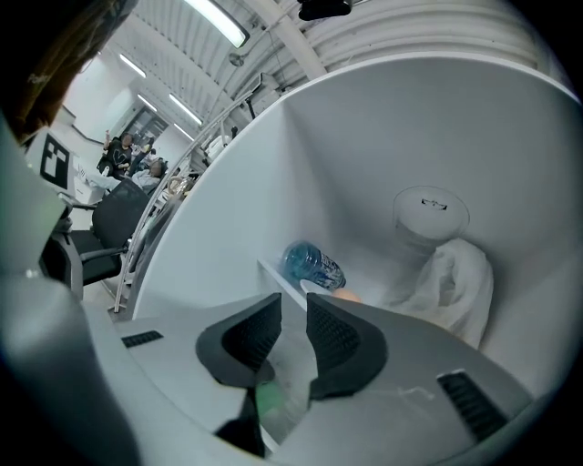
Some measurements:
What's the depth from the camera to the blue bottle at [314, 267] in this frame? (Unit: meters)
0.233 meters
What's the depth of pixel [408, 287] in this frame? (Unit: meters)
0.256 meters
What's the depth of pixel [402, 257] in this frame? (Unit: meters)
0.307 meters
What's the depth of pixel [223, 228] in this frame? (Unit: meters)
0.186 meters
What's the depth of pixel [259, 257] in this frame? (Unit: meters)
0.242 meters
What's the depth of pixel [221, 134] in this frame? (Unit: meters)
0.768 meters
